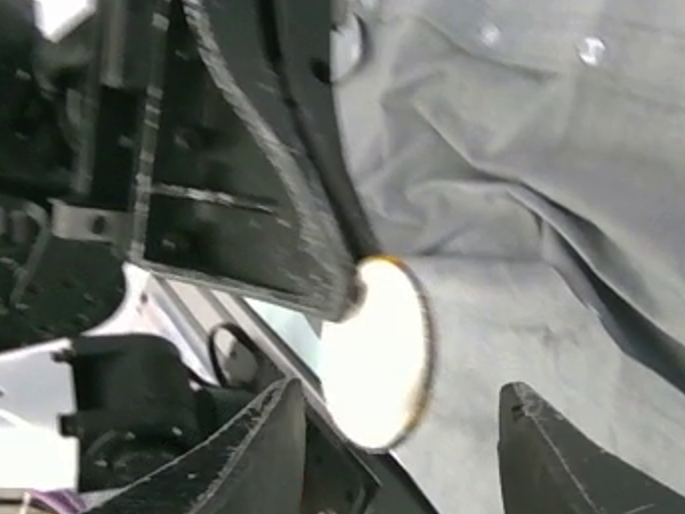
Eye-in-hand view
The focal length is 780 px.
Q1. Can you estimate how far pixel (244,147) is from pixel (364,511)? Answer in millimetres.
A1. Best guess: 285 millimeters.

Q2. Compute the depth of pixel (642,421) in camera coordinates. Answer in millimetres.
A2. Depth: 295 millimeters.

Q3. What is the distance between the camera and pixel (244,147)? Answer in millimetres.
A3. About 221 millimeters from the camera.

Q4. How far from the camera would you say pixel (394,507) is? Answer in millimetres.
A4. Close to 421 millimeters.

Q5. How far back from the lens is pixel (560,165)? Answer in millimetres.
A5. 377 millimeters or so.

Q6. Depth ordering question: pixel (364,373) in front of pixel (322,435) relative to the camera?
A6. yes

